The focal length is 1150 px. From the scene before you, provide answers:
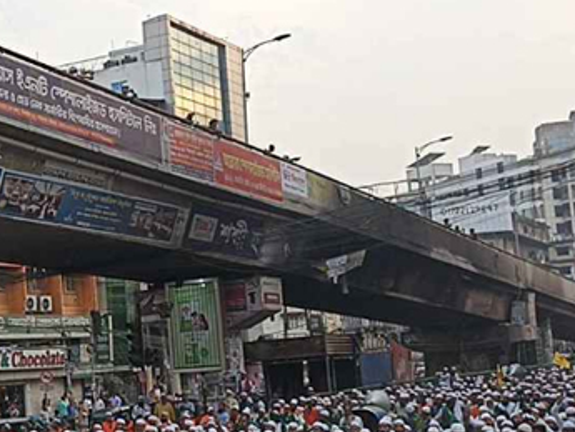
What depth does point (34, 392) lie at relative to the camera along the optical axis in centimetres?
5260

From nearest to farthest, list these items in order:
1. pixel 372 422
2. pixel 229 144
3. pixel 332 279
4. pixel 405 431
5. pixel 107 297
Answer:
pixel 405 431
pixel 372 422
pixel 229 144
pixel 332 279
pixel 107 297

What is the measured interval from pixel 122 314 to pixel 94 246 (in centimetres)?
3199

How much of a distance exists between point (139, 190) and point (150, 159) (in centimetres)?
157

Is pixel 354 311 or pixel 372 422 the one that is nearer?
pixel 372 422

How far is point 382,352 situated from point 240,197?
2233 centimetres

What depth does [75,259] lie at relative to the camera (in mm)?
31100

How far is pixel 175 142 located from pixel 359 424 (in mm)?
9570

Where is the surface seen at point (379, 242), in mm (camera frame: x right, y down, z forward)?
(3052, 900, 39022)

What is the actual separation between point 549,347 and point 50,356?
28.4 m

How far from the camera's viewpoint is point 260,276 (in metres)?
36.2

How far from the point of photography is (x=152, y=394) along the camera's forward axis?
33.2m

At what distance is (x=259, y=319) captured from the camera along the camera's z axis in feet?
117

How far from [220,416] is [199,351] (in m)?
9.02

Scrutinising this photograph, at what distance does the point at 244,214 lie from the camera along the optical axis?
32923 millimetres

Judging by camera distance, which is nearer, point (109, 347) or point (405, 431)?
point (405, 431)

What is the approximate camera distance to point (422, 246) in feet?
139

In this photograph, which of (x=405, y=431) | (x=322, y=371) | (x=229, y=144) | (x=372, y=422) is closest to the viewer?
(x=405, y=431)

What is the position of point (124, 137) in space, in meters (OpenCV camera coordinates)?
(-3.54, -1.70, 24.87)

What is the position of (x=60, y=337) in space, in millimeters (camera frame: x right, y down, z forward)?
(-10895, 5851, 54650)

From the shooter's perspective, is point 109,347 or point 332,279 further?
point 109,347

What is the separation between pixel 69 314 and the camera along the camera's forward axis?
5568 centimetres

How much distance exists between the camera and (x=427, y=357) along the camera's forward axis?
6667cm
